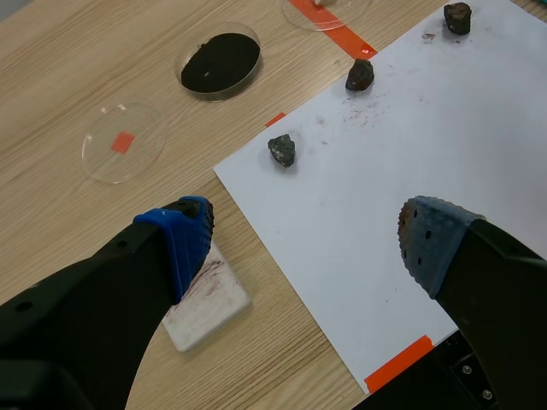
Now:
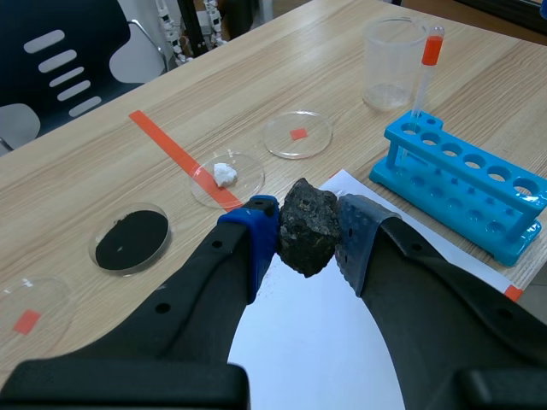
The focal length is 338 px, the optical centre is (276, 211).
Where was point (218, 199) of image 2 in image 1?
[315, 20]
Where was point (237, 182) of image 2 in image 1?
[337, 0]
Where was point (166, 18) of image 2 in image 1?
out of view
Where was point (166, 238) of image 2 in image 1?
[257, 63]
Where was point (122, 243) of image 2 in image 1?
[208, 69]
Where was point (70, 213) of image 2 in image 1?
[150, 37]
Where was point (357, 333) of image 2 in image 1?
[479, 171]
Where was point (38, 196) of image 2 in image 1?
[114, 20]
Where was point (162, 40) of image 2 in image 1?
out of view
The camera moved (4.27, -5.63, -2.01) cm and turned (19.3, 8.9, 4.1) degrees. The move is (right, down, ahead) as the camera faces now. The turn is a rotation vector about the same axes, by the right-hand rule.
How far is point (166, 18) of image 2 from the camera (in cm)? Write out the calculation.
Match in image 1: out of view, so can't triangulate
Depth: about 127.7 cm
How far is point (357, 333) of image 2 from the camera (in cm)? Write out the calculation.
Match in image 1: (479, 171)
Lens distortion: small
Corrected for the turn = (479, 171) rotated by (-19.3, -8.9, -4.1) degrees = (415, 273)
Parallax in y = 273 - 333 = -60 px
Pixels from centre = 273 - 211 = 62 px
Depth = (focal length * move down - pixels from centre * move ahead) / parallax = (338 * (-5.63) - 62 * (-2.01)) / (-60) = (-1902.94 - (-124.62)) / (-60) = -1778.32 / (-60) = 29.6 cm
